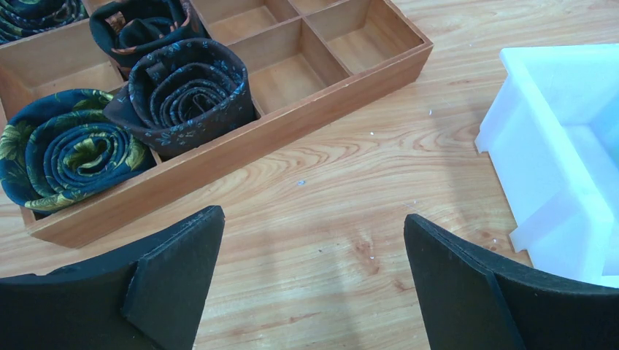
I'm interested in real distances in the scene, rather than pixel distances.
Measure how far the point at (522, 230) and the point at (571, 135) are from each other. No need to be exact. 13 cm
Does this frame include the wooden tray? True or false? True
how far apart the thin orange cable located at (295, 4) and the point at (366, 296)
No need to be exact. Not in view
